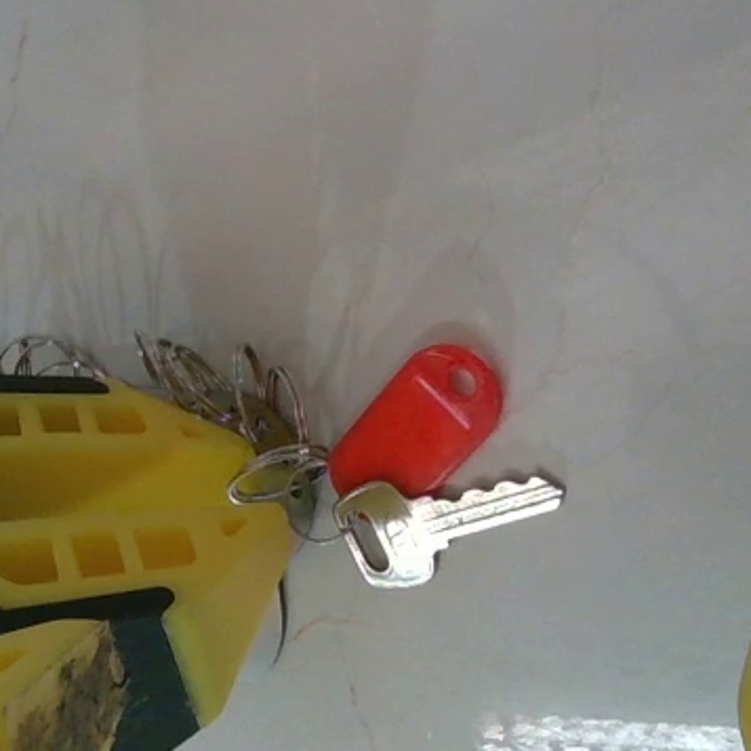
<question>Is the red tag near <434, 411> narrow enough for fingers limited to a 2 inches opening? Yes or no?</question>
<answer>Yes</answer>
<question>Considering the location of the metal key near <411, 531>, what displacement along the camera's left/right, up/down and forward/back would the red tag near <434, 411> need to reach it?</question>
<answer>0.2 inches left, 1.0 inches down, 0.4 inches forward</answer>
